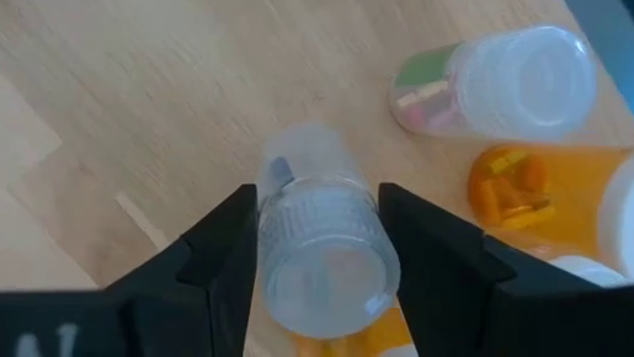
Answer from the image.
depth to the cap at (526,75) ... 10.3 centimeters
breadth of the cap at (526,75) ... 3.6 centimeters
